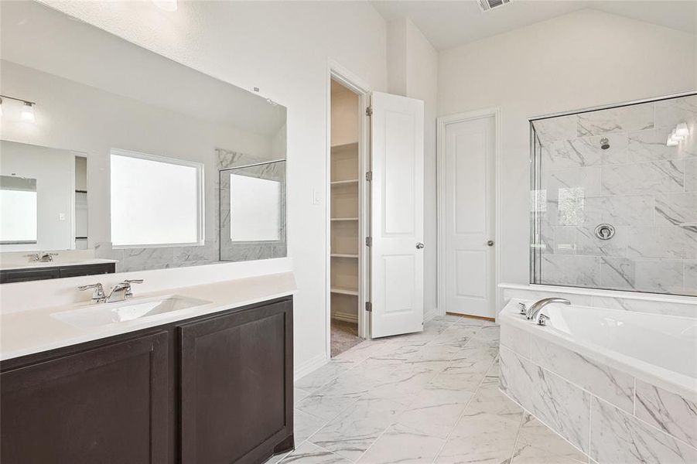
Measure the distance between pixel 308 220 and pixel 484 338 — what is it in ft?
6.68

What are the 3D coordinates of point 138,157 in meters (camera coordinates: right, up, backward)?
(-0.91, 0.32, -1.54)

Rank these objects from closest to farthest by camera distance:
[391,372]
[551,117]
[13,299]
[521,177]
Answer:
[13,299] → [391,372] → [551,117] → [521,177]

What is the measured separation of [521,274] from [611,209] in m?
1.11

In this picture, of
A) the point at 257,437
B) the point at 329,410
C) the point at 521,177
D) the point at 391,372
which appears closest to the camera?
the point at 257,437

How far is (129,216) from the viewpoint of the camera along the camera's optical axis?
4.94 feet

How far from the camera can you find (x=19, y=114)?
3.91ft

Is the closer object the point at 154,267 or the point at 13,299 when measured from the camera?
the point at 13,299

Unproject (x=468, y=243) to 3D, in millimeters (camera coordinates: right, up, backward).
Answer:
(1382, -138, -4109)

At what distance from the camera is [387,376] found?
2490 millimetres

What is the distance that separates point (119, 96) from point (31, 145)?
40cm

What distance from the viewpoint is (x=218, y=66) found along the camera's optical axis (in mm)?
1896

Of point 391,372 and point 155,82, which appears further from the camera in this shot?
point 391,372

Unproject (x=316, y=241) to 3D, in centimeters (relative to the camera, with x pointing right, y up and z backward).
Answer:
(-24, -7, -264)

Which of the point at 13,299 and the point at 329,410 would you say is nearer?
the point at 13,299

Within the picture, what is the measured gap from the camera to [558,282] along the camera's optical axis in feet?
9.97

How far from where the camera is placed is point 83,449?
3.14 ft

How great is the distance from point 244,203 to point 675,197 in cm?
317

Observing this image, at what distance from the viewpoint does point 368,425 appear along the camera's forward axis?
1861 mm

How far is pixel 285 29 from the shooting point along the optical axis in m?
2.33

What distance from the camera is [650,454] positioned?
1327mm

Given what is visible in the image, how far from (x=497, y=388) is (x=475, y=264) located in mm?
1958

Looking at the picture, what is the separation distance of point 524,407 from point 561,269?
4.86 feet
